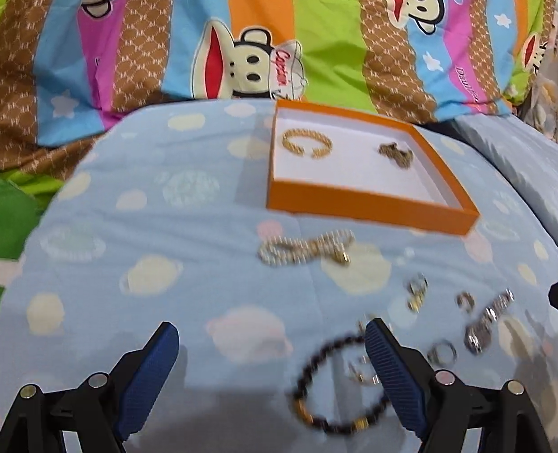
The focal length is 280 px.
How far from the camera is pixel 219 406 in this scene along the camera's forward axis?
0.388ft

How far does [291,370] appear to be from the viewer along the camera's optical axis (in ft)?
0.452

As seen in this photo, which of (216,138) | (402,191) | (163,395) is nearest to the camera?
(163,395)

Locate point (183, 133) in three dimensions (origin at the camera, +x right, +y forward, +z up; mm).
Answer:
(-116, 313, 117)

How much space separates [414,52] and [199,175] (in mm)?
580

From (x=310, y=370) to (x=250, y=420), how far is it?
43 mm

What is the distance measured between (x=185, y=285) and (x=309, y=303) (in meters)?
0.081

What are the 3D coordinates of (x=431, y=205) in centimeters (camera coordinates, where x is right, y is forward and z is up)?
(13.0, 21.1, 2.0)

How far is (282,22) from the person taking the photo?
425mm

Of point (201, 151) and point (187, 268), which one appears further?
point (201, 151)

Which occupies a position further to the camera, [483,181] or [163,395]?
[483,181]

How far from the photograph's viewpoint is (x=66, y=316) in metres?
0.137

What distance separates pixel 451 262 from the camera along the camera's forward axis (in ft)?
0.679

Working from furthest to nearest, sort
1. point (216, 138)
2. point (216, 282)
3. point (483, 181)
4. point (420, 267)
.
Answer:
point (483, 181)
point (216, 138)
point (420, 267)
point (216, 282)

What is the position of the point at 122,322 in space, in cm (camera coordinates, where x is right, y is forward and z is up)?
(-9.7, 14.3, -5.8)

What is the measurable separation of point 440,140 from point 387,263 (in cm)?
36.1

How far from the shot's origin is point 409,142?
14.16 inches

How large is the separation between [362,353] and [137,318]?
0.140 m

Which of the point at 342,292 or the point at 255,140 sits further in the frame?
the point at 255,140

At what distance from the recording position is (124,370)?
0.070 m

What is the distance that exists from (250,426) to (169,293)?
9.6cm

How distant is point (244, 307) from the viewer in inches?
6.43

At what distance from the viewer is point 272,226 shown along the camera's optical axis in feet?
0.703
